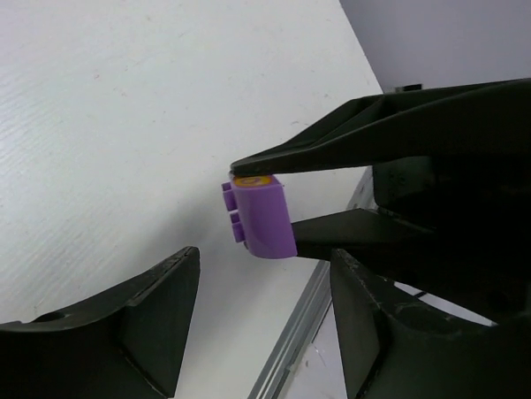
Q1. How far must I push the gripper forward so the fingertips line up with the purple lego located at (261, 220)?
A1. 0.007 metres

